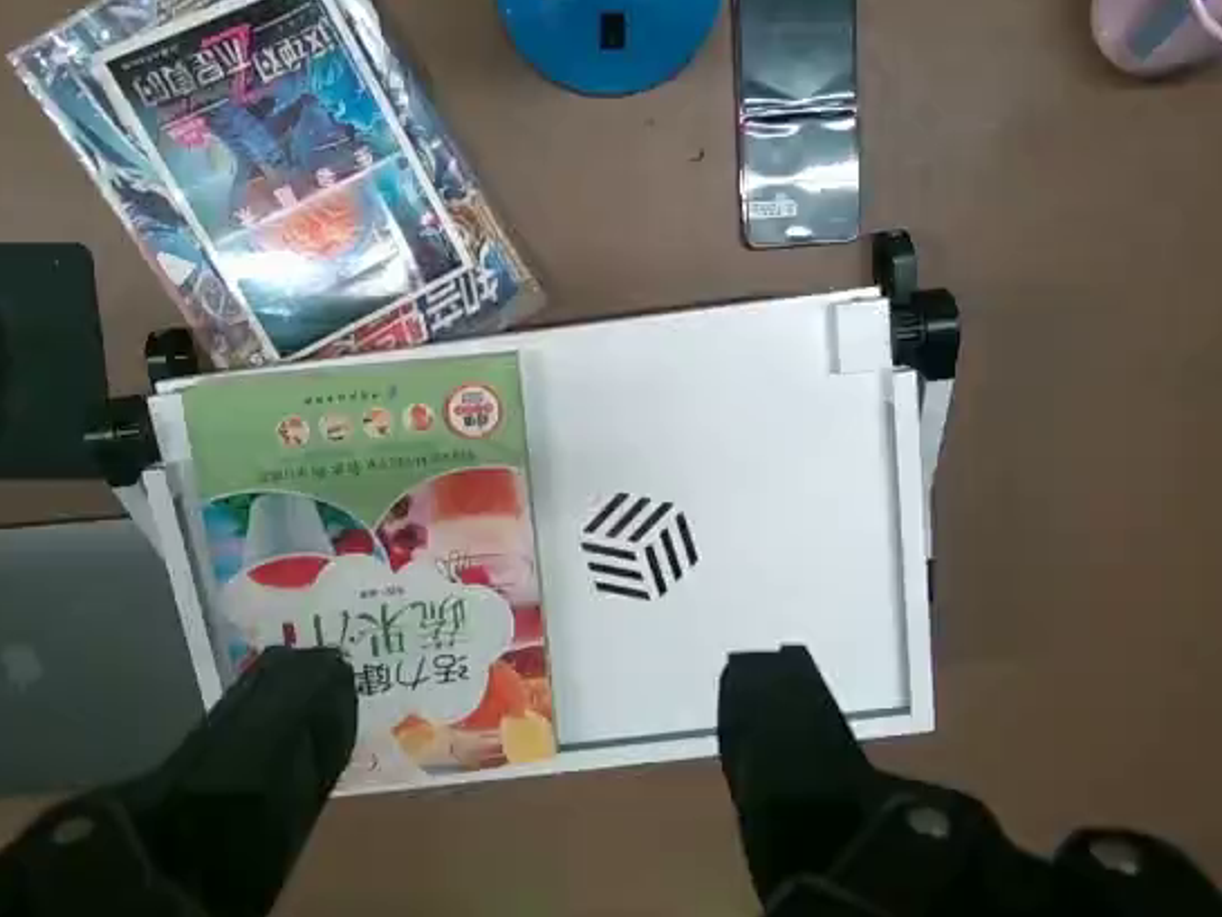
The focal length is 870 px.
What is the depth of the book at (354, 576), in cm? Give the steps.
Physical size ≈ 18.7 cm
Endpoints: (206, 591), (534, 559)
Size in pixels = √((534 − 206)² + (591 − 559)²) = 330 px
Distance = focal length × physical size ÷ size in pixels = 870 × 18.7 ÷ 330 = 49.3 cm
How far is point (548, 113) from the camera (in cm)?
54.9
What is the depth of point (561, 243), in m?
0.57
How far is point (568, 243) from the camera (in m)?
0.57
